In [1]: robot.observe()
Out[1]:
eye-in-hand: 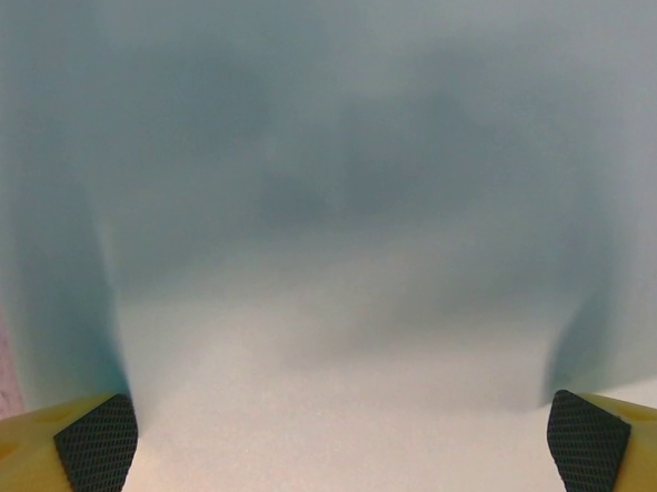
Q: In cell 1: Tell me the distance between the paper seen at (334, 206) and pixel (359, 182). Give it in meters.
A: I'd say 0.007 m.
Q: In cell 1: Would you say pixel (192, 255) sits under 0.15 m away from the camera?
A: Yes
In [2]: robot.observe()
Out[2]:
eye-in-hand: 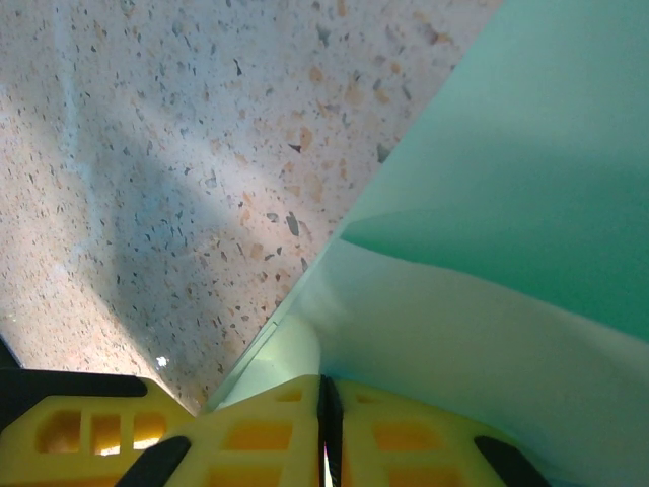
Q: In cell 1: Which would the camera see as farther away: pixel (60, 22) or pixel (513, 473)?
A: Pixel (513, 473).
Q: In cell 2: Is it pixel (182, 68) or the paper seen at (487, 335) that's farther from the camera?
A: Pixel (182, 68) is further.
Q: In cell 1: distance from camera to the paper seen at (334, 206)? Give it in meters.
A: Depth: 0.085 m.
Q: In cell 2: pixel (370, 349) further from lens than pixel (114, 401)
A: No
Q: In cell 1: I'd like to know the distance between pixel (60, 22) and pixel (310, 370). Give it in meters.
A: Around 0.080 m, point to point.
